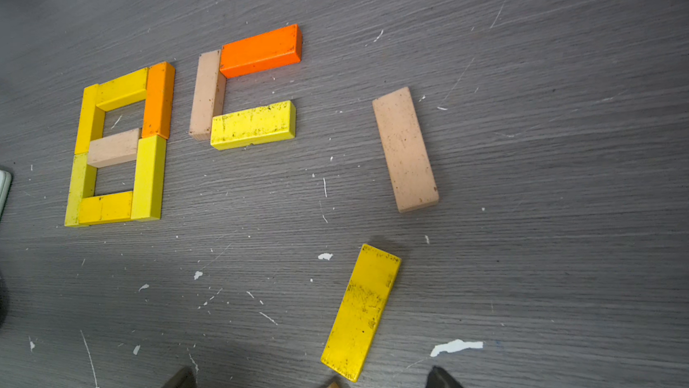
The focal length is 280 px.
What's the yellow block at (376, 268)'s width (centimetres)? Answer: I'd say 3.0 cm.
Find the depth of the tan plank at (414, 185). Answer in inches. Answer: The tan plank at (414, 185) sits about 8.1 in away.
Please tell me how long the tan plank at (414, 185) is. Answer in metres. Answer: Looks like 0.090 m.
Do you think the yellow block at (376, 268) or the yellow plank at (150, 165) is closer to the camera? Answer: It's the yellow block.
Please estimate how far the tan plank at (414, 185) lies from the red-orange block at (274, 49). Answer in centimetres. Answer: Close to 18.9 cm.
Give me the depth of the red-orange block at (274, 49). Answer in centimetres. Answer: 27.4 cm.
